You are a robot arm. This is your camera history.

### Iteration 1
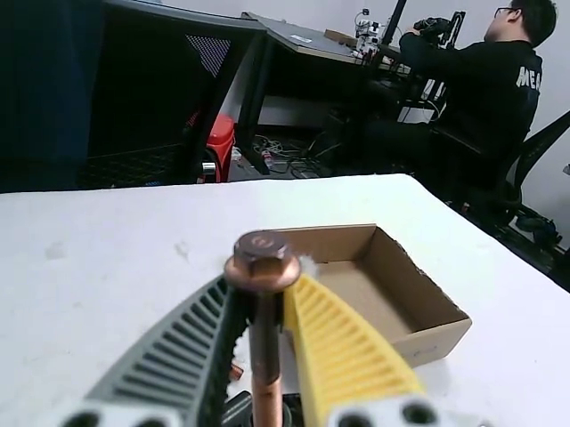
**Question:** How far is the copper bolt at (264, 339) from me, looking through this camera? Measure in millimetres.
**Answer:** about 121 mm


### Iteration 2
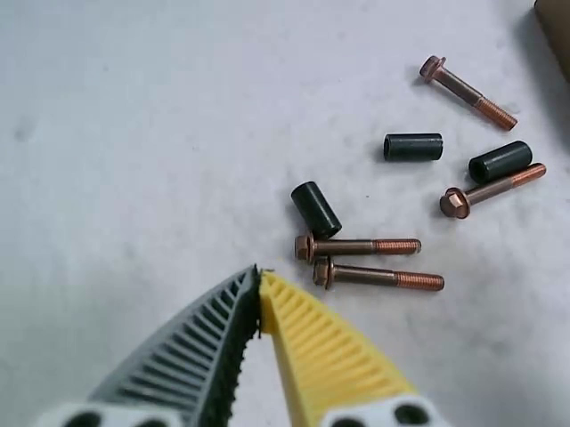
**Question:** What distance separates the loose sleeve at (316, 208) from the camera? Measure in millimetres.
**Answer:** about 234 mm

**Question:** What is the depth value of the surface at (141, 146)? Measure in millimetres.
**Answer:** about 270 mm


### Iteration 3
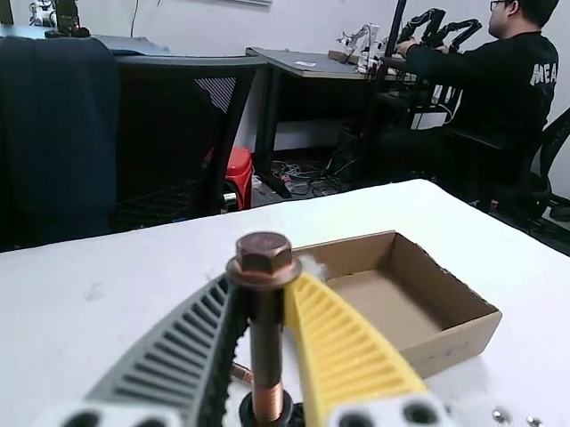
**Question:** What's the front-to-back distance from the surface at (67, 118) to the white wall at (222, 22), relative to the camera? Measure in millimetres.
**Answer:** about 1685 mm

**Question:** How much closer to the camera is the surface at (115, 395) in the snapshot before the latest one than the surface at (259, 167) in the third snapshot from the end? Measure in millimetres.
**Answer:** 2029 mm

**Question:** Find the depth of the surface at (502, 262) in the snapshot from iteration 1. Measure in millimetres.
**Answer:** about 565 mm

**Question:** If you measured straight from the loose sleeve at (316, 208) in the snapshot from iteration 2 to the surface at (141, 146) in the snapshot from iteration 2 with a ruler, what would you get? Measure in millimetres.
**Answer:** about 127 mm

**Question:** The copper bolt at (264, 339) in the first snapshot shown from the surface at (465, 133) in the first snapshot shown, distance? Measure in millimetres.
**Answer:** about 1696 mm

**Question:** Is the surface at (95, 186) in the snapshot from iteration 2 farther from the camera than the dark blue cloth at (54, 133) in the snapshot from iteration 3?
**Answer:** no

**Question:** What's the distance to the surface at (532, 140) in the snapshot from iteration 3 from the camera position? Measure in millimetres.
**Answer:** about 1499 mm

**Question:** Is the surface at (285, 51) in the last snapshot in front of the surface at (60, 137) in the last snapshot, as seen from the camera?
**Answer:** no

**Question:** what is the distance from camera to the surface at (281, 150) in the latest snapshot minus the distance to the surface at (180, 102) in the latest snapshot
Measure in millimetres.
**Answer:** about 1825 mm

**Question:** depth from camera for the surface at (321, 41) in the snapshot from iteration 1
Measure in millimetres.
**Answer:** about 2200 mm

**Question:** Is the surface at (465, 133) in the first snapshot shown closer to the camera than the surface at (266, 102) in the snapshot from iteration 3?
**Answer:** yes

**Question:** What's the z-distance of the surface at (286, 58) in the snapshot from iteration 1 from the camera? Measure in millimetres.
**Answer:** about 2158 mm

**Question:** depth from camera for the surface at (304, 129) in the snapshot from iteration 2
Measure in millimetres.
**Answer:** about 272 mm

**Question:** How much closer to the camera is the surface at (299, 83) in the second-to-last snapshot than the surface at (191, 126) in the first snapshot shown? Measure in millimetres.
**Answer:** 430 mm

